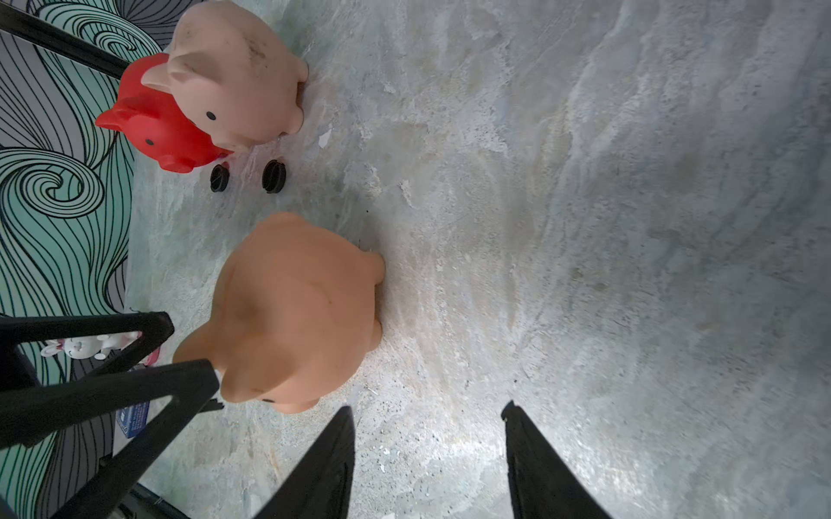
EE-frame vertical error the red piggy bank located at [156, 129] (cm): up by 6.2
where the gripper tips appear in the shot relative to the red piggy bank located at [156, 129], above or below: below
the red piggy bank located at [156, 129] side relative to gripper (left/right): left
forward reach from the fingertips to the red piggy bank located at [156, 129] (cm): 26.8
